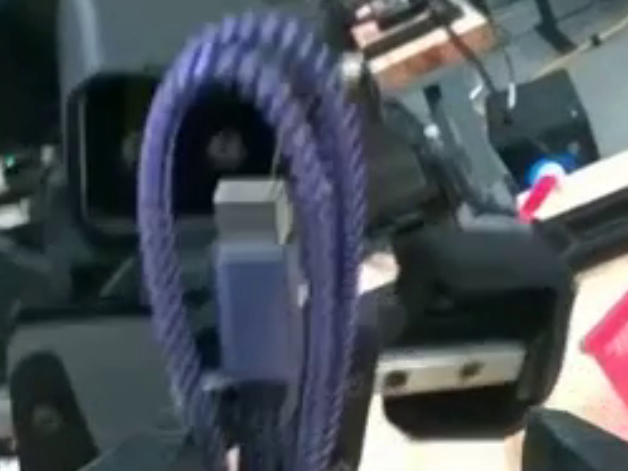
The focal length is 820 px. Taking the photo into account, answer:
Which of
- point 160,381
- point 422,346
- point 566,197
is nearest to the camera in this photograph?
point 160,381

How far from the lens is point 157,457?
86 mm

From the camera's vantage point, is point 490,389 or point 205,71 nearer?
point 205,71

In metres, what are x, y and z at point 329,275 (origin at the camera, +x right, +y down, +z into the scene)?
(0.002, 0.005, 0.099)

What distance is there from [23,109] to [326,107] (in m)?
0.14

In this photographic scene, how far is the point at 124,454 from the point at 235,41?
4.8 cm

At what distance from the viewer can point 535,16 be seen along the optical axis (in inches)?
166.08

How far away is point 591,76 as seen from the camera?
3.50m

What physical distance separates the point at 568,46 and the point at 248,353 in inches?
160.35

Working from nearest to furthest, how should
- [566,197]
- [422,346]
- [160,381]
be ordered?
[160,381], [422,346], [566,197]

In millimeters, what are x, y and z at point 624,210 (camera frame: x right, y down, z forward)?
(246, -19, 662)

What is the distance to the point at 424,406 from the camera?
218mm

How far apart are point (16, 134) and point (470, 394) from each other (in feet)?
0.46

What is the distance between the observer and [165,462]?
0.08m

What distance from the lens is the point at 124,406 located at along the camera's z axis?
15.1 centimetres

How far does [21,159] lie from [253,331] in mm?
148

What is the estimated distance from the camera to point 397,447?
0.54 m

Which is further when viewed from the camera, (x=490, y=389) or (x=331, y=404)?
(x=490, y=389)

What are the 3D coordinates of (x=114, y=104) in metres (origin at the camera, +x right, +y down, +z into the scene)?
(-0.039, -0.025, 0.164)

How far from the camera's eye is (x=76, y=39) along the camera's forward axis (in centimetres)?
16.7

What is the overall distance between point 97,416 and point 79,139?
0.06 m

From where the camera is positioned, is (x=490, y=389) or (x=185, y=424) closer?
(x=185, y=424)

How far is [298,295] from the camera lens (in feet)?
0.33
